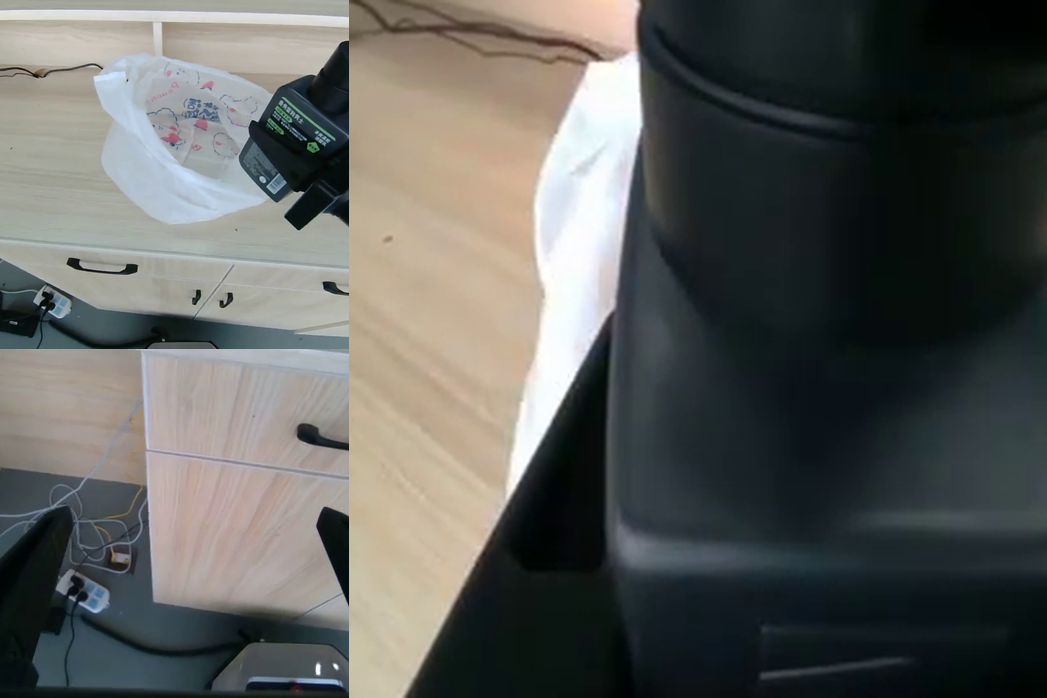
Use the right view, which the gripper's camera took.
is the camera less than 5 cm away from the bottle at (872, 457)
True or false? False.
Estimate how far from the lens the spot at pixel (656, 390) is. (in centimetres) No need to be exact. 7 cm.
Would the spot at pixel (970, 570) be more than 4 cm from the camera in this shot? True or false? True.
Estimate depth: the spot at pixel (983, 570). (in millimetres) 60 mm.
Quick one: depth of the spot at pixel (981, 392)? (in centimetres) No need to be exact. 7 cm.
